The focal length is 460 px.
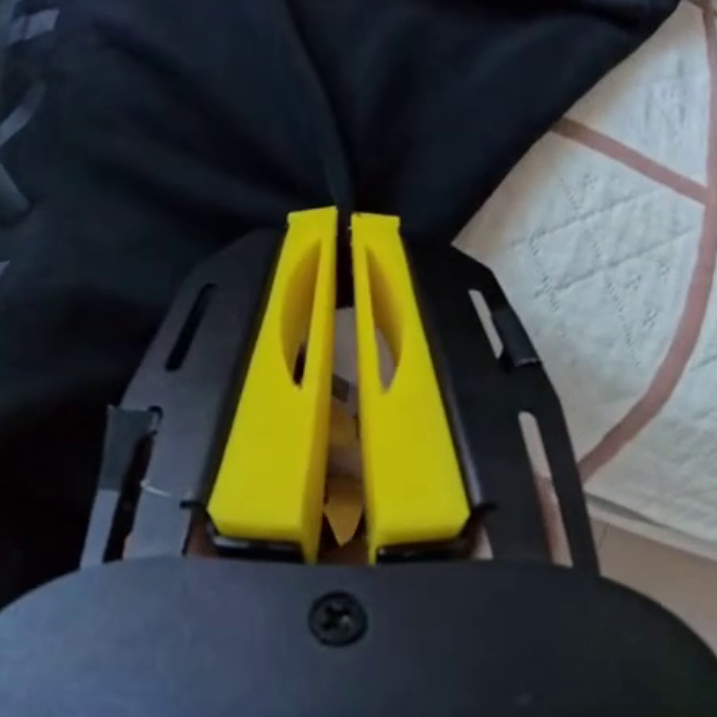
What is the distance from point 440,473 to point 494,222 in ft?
0.482

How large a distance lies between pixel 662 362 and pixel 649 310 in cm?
2.5

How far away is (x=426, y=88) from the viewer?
17.9 cm

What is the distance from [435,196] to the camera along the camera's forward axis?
0.583ft

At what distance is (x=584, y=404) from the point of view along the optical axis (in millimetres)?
203

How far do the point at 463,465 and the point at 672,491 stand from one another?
221 mm

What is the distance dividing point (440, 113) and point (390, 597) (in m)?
0.187

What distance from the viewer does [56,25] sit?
7.30 inches

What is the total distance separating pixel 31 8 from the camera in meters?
0.187

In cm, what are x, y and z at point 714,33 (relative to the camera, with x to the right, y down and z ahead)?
(25.9, -21.5, 20.9)

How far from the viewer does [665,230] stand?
184mm

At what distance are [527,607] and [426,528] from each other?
19mm

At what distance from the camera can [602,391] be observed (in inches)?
7.75

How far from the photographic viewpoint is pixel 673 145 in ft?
0.619

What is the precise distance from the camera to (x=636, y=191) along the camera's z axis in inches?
7.29

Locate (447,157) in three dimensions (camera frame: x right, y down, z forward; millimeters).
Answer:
(38, -83, 177)

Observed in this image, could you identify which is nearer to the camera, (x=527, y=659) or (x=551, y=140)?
(x=527, y=659)

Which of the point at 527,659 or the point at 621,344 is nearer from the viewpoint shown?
the point at 527,659

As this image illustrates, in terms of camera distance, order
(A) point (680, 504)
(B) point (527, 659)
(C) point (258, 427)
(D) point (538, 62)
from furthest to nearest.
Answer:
(A) point (680, 504) > (D) point (538, 62) > (C) point (258, 427) > (B) point (527, 659)

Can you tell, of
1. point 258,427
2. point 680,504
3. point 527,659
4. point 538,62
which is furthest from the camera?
point 680,504

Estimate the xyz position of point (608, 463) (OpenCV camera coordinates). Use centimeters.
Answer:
(13.1, 5.9, 22.0)

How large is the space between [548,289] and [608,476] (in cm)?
11.5

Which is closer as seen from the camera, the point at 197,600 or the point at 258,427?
the point at 197,600
